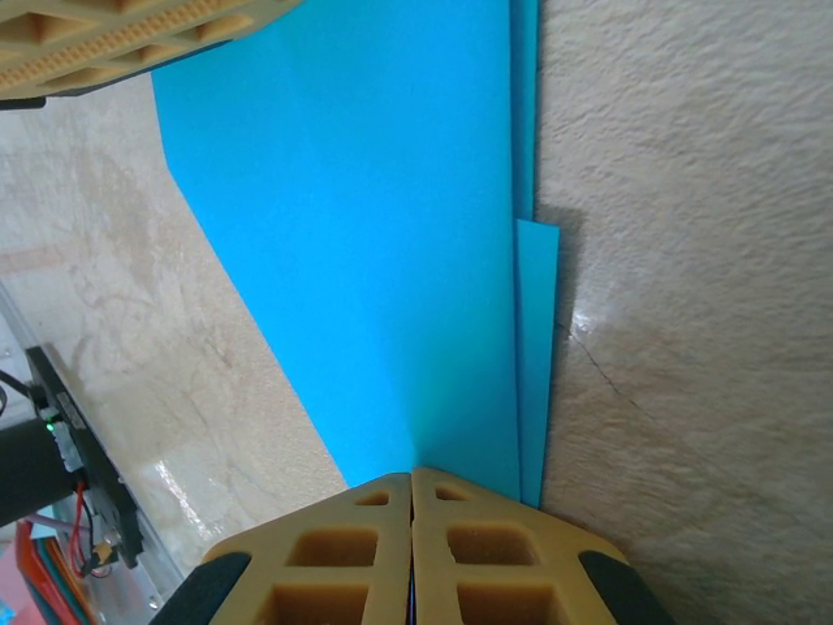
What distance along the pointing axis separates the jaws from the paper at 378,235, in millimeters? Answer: Approx. 9 mm.
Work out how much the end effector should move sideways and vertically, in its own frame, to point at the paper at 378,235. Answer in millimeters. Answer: Left by 6 mm, up by 46 mm.
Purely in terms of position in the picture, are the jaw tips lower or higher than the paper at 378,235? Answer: Lower.
